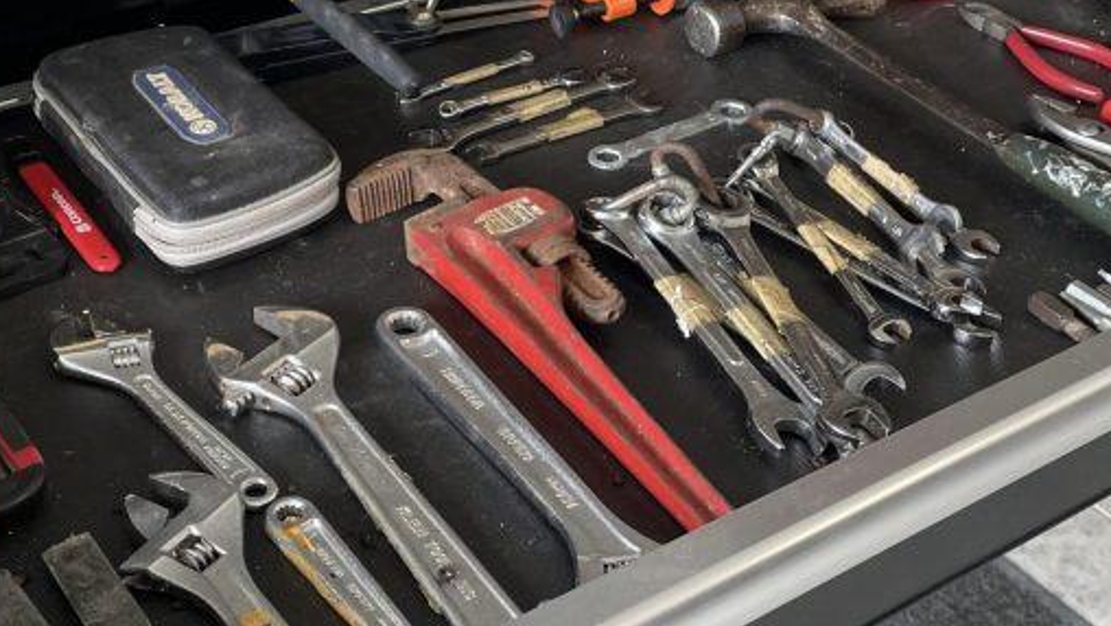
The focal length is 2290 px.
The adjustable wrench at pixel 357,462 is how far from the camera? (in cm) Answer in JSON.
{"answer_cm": 123.0}
